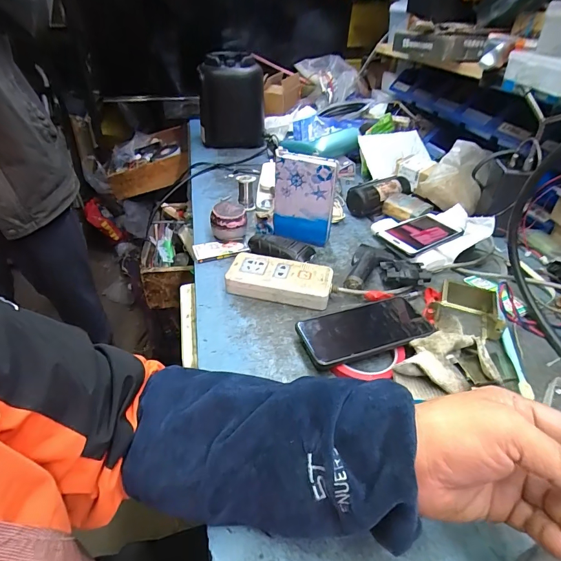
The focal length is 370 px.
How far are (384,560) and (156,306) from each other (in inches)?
24.30

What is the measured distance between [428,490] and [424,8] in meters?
0.933

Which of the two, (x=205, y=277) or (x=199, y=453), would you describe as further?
(x=205, y=277)

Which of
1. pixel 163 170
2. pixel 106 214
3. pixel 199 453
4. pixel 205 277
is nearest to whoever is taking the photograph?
pixel 199 453

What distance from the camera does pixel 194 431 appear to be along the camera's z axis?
0.917 ft

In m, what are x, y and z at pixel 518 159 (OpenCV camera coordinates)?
(0.391, -0.200, 0.603)

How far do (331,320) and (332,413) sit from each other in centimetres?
22.3

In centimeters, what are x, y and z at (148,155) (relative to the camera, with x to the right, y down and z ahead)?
(-49.6, -46.9, 137.4)

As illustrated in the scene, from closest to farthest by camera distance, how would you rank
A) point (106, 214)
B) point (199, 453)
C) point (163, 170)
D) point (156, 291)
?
point (199, 453) < point (156, 291) < point (163, 170) < point (106, 214)

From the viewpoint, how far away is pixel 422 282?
1.776 feet

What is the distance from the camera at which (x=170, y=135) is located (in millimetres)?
1564

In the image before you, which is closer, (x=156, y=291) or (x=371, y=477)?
(x=371, y=477)

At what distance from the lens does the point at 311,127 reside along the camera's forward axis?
0.954 metres

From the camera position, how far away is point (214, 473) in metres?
0.259

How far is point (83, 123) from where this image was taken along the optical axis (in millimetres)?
1752

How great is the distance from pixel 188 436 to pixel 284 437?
0.258 ft

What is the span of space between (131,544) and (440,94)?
113.3 centimetres

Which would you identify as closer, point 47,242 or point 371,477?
point 371,477

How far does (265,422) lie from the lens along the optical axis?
262 millimetres

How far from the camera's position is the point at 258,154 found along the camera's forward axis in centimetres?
104.4

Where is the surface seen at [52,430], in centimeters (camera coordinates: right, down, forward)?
(-15.0, 9.8, 24.0)

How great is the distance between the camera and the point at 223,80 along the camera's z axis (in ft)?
2.973

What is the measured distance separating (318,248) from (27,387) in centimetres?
48.4
